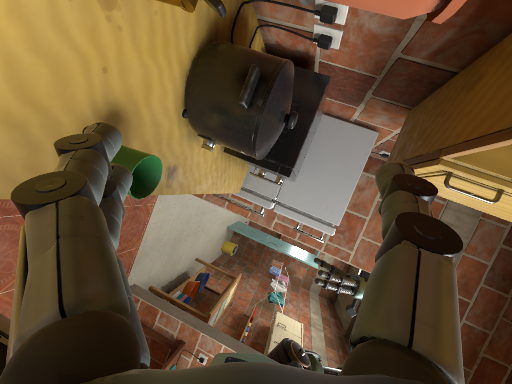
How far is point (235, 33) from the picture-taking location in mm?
646

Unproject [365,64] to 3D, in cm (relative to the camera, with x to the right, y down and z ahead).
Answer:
(34.9, -40.6, 75.9)

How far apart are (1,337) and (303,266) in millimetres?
5493

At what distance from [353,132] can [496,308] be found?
5.513 feet

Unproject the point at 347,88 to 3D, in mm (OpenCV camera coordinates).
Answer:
(367, -416, 957)

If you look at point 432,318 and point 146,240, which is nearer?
point 432,318

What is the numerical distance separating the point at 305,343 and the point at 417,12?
4.201 meters

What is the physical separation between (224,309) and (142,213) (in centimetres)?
214.7

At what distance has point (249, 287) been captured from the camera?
4.594 meters

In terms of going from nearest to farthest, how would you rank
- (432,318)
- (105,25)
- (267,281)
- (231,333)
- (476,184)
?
(432,318)
(105,25)
(476,184)
(231,333)
(267,281)

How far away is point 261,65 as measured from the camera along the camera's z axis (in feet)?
1.631

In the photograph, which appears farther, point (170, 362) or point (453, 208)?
point (170, 362)

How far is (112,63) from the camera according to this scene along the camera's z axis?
0.354 m

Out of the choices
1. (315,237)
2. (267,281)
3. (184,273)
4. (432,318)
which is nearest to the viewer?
(432,318)

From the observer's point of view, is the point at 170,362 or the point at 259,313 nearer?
the point at 170,362

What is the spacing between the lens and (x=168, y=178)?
2.013 feet

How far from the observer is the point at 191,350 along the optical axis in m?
2.136

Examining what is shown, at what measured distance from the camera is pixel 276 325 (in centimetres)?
326.8

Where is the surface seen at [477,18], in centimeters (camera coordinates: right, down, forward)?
(44.1, -34.5, 47.4)

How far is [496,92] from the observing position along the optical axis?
17.02 inches

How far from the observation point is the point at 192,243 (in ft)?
11.535

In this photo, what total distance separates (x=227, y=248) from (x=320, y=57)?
15.963 ft

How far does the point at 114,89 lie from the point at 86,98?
0.160 feet
